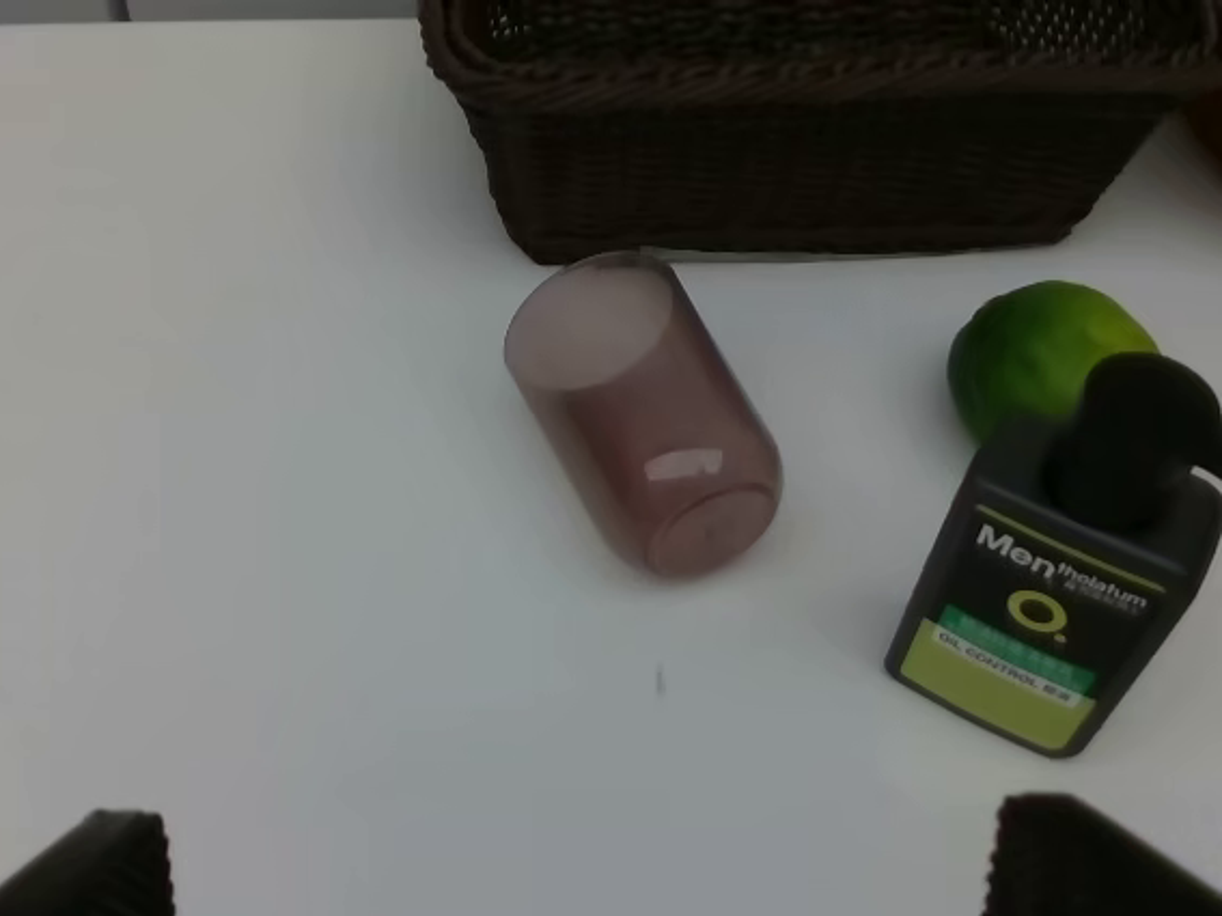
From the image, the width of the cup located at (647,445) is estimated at 2in.
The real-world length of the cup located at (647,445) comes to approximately 4in.
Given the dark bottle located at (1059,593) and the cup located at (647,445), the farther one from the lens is the cup.
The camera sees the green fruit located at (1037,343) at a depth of 17in.
